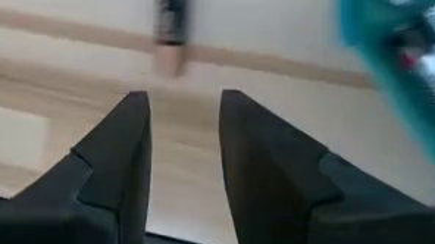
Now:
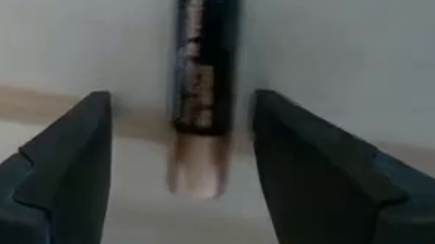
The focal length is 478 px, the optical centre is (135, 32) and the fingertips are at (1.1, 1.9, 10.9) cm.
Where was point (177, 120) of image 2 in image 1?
[158, 39]
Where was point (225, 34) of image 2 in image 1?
out of view
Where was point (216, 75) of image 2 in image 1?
[176, 16]
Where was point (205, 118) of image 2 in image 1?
[171, 36]
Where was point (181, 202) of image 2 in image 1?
[160, 81]
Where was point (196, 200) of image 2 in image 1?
[167, 79]
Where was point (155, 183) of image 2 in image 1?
[146, 71]
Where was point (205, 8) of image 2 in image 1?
out of view
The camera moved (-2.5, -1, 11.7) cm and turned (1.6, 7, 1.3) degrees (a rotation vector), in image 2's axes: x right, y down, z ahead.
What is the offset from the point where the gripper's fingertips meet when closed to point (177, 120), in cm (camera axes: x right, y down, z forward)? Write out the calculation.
In image 1: (158, 39)
Lens distortion: small
Corrected for the turn = (158, 39) rotated by (-1.6, -7, -1.3) degrees = (100, 53)
Shift in x = 100 − 177 = -77 px
Pixels from centre = 100 − 135 = -35 px
Depth = (focal length × move right − pixels from centre × move ahead) / shift = (478 × (-2.5) − (-35) × 11.7) / (-77) = (-1195 − (-409.5)) / (-77) = -785.5 / (-77) = 10.2 cm
Right of the camera = (x − centre x) × depth / focal length = (177 − 135) × 10.2 / 478 = 0.9 cm
Down from the camera = (y − centre y) × depth / focal length = (120 − 32) × 10.2 / 478 = 1.9 cm
Offset = (right, down, depth) − fingertips = (0.9, 1.9, 10.2) − (1.1, 1.9, 10.9) = (-0.2, 0.0, -0.7) cm
Would the fingertips close on that exact spot? yes
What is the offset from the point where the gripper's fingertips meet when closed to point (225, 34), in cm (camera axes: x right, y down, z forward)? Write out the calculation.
In image 1: out of view, so can't triangulate
Estimated depth ≈ 10.0 cm
Right of the camera = (x − centre x) × depth / focal length = (225 − 135) × 10.0 / 478 = 1.9 cm
Down from the camera = (y − centre y) × depth / focal length = (34 − 32) × 10.0 / 478 = 0.0 cm
Offset = (right, down, depth) − fingertips = (1.9, 0.0, 10.0) − (1.1, 1.9, 10.9) = (0.8, -1.9, -0.9) cm
Would the fingertips close on that exact spot? no
